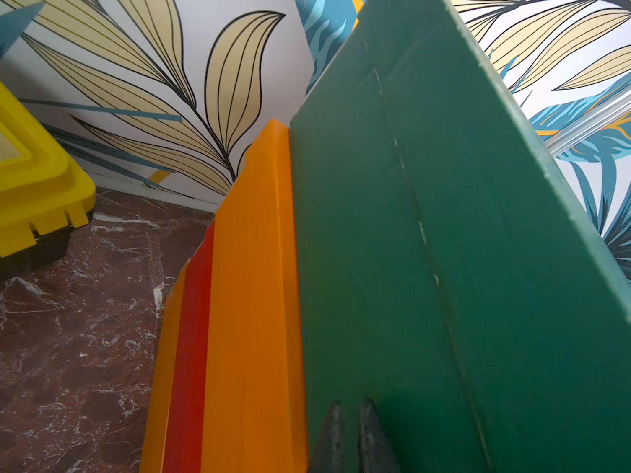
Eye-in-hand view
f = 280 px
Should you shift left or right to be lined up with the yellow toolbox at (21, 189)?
left

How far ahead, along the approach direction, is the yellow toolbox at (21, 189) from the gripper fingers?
~6.6 inches

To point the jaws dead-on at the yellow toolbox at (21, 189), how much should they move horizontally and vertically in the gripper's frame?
10.8 inches to the left, 1.0 inches up

